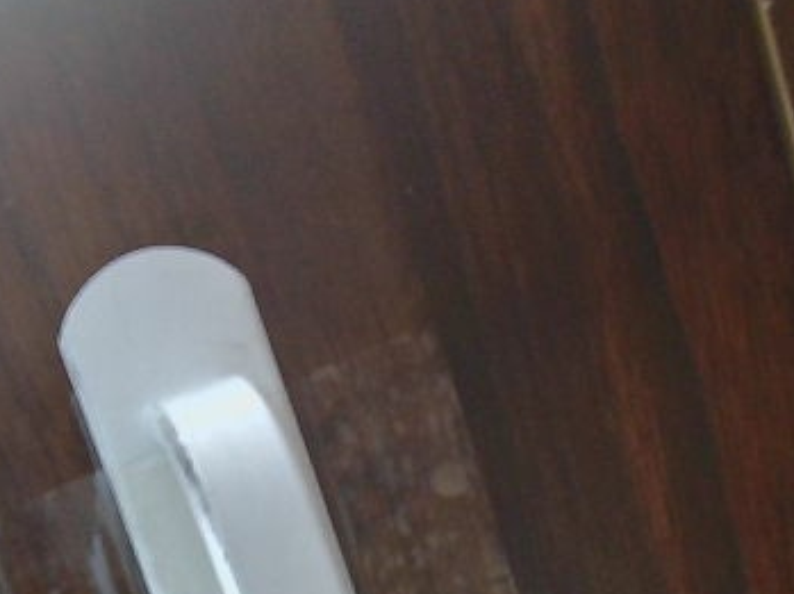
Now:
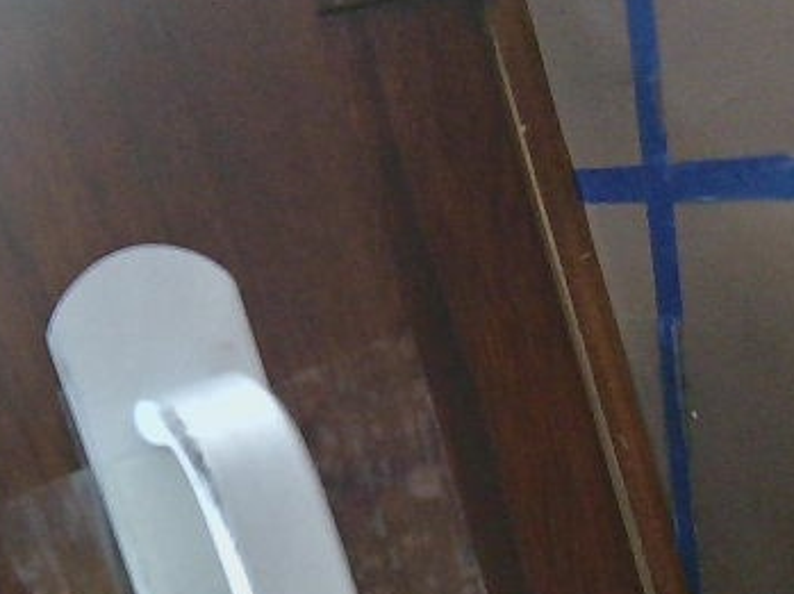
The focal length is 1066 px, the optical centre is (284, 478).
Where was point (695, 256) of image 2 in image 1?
out of view
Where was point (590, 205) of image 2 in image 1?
out of view
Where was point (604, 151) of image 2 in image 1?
out of view
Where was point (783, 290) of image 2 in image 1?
out of view
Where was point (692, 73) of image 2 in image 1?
out of view
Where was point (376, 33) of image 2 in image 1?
out of view
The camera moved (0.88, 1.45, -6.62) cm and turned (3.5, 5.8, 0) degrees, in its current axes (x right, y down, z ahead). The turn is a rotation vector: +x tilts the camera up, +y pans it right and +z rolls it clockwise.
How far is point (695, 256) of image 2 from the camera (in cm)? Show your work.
Match in image 1: out of view, so can't triangulate
Depth by eye ≈ 26.7 cm
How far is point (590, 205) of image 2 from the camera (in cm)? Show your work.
Match in image 1: out of view, so can't triangulate
Depth by eye ≈ 29.5 cm
